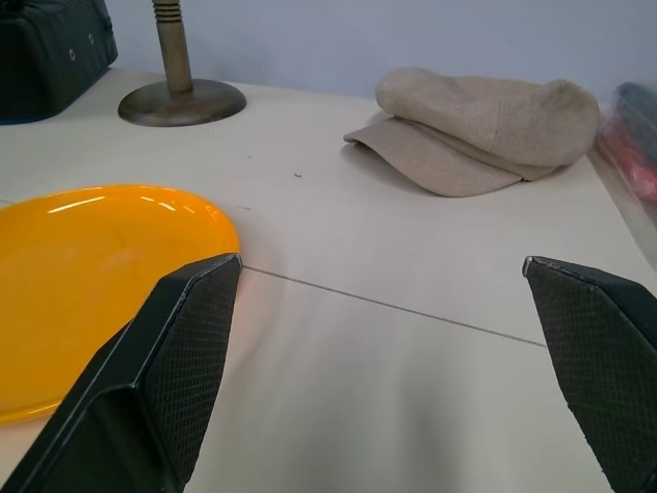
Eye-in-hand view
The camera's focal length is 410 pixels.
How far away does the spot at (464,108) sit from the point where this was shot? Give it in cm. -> 36.2 cm
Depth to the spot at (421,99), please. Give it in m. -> 0.378 m
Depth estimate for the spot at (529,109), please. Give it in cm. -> 38.2 cm
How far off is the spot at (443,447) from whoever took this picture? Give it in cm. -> 18.3 cm
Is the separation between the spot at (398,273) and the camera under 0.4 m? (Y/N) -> Y
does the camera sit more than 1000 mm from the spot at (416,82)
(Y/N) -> N
